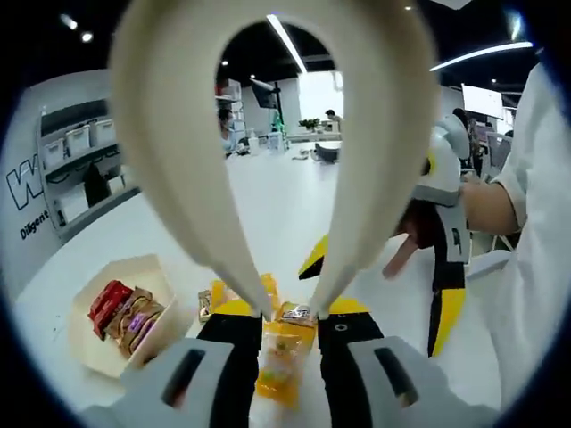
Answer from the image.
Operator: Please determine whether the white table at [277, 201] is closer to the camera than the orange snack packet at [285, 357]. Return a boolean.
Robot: false
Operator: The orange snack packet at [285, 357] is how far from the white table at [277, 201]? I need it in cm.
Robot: 35.0 cm
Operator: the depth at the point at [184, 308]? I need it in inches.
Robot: 6.8 in
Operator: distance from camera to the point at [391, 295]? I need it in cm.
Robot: 16.6 cm
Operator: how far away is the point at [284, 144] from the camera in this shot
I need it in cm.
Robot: 113.1 cm
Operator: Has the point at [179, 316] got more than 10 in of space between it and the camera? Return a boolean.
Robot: false
